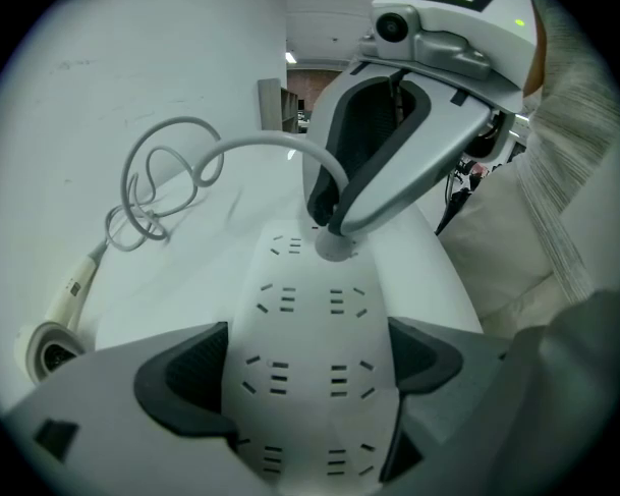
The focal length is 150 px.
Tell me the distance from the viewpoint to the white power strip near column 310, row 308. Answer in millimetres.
83 millimetres
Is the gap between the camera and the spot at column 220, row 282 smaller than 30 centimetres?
Yes
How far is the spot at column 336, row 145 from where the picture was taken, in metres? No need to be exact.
0.08 metres
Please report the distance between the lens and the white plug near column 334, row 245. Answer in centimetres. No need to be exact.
11 centimetres
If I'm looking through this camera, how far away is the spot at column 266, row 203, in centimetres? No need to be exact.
19 centimetres
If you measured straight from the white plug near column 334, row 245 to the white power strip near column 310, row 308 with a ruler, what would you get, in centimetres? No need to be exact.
5 centimetres
